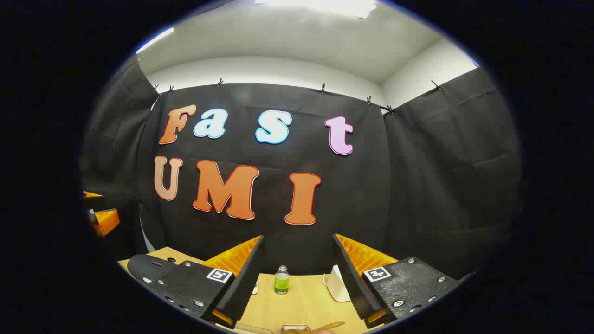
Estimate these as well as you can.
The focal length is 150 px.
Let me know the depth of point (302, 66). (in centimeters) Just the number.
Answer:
157
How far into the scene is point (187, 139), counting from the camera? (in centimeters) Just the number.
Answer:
70
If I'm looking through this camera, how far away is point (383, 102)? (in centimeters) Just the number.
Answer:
176
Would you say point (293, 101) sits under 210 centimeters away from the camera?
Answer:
Yes
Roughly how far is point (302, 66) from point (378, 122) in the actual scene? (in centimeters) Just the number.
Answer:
146
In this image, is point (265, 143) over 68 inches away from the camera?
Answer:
No
